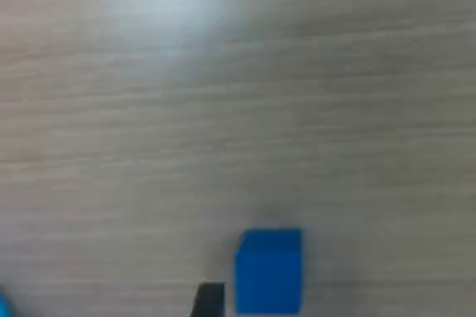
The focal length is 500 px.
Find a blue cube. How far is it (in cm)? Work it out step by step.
Pixel: (269, 259)
Opposite edges: (235, 271), (303, 271)
Size in pixels = 303 − 235 = 68 px
Physical size ≈ 2.6 cm
Distance = focal length × physical size ÷ size in pixels = 500 × 2.6 ÷ 68 = 19.1 cm
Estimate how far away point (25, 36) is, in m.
0.224
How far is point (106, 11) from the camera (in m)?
0.219
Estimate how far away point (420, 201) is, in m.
0.216
